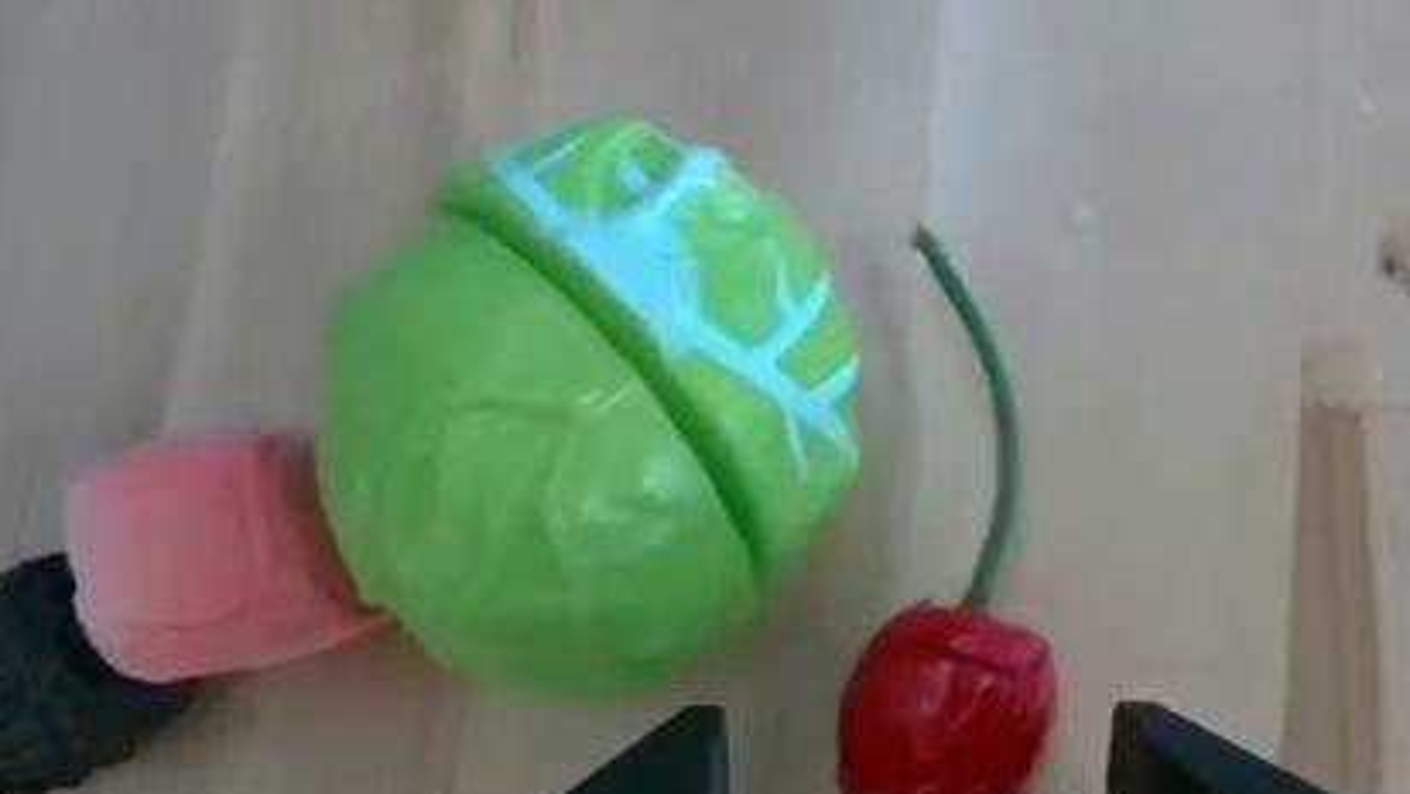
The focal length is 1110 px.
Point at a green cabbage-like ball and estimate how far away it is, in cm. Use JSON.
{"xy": [593, 453], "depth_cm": 9.3}
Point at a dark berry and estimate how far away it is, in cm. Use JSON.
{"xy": [39, 675], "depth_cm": 11.4}
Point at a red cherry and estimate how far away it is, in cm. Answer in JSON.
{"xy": [946, 727], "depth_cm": 10.6}
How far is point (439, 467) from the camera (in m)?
0.095
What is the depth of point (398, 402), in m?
0.096
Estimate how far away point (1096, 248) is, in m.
0.127
